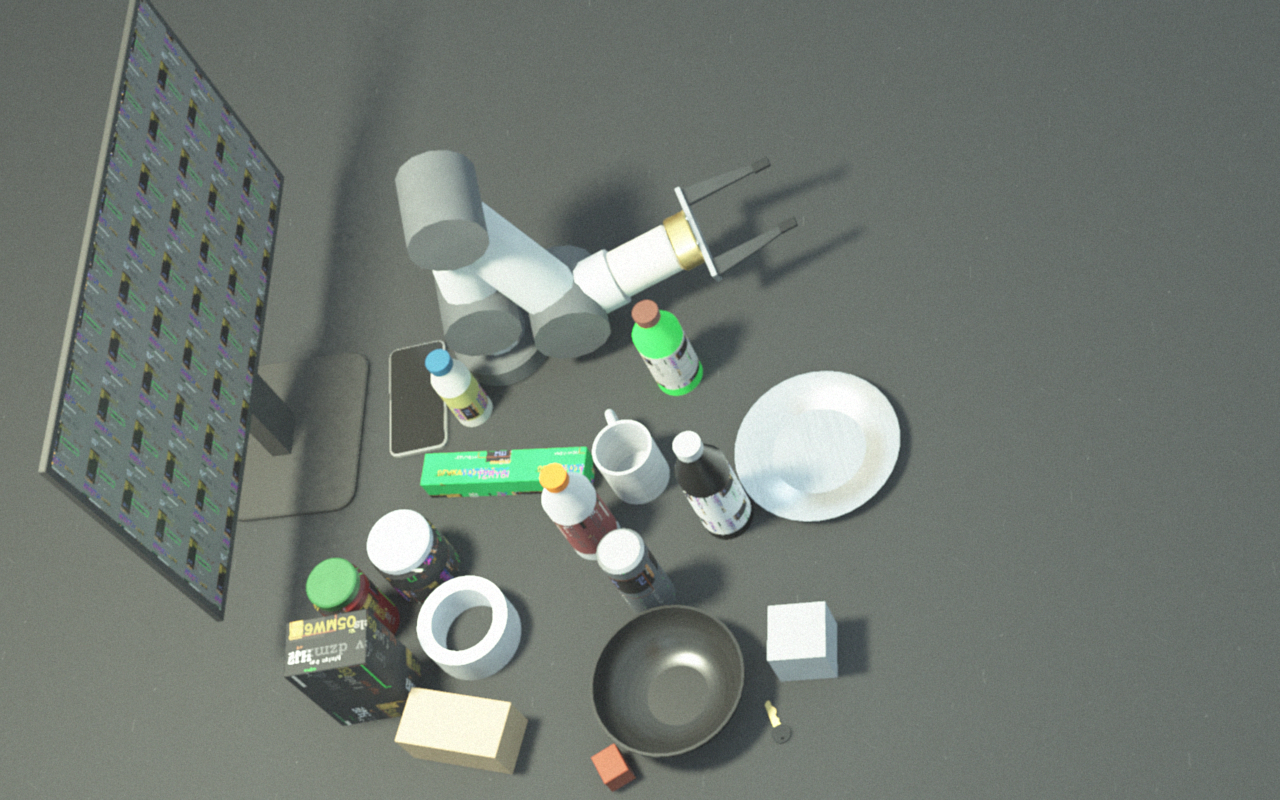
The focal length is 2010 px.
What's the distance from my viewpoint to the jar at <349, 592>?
2.22 meters
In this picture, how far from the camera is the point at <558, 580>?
2.30 meters
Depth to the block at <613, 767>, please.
2.14 meters
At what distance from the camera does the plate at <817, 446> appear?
2.28 meters
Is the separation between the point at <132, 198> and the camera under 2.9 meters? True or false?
true
